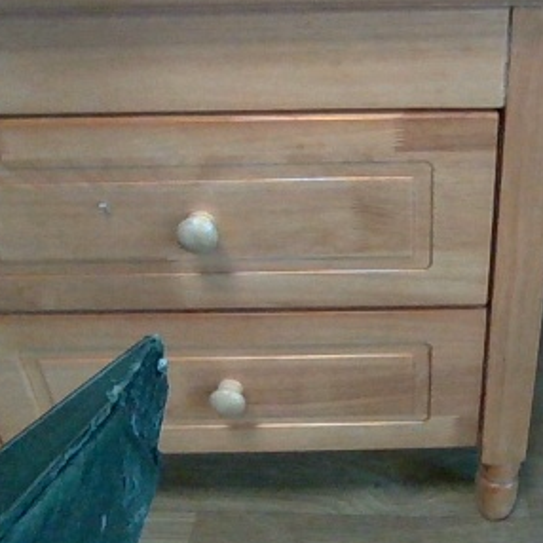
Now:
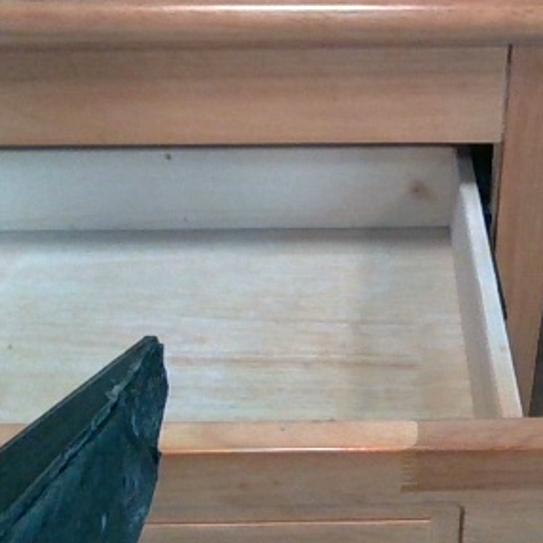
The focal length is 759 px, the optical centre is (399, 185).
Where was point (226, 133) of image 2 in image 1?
[231, 100]
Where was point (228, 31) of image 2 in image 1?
out of view
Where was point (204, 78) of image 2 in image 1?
[208, 44]
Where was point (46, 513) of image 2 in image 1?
on the gripper
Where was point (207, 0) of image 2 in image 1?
out of view
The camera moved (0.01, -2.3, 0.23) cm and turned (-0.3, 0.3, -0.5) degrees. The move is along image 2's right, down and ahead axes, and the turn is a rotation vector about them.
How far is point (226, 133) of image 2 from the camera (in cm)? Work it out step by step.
Match in image 1: (231, 100)
Lens distortion: small
With the camera's turn undone = (231, 100) rotated by (0.3, -0.3, 0.5) degrees = (227, 94)
Shift in y = 94 - 133 = -39 px
Pixels from centre = 94 - 185 = -91 px
Depth = (focal length · move down - pixels from centre · move ahead) / shift = (759 · (-2.3) - (-91) · 0.23) / (-39) = (-1745.7 - (-20.93)) / (-39) = -1724.77 / (-39) = 44.2 cm
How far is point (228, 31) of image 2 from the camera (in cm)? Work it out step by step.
Match in image 1: out of view, so can't triangulate
Depth ≈ 39.2 cm
